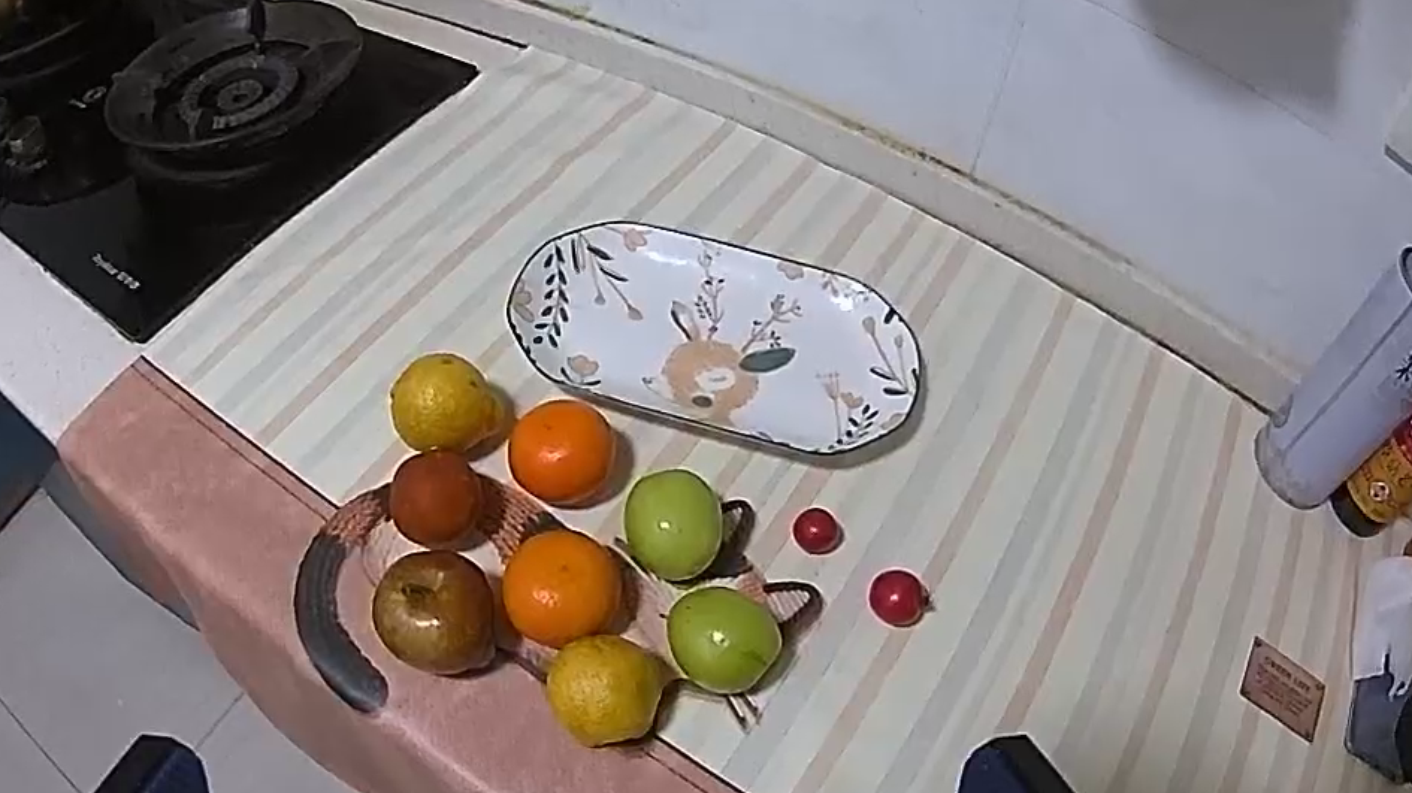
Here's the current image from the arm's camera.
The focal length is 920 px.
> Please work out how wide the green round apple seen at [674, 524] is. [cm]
6.4 cm wide.
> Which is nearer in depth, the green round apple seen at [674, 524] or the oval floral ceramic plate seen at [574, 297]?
The closer one is the green round apple.
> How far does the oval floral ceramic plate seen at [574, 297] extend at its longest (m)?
I'd guess 0.285 m.
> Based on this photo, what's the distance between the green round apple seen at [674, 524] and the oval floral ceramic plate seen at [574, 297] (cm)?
Straight line: 20.8 cm.
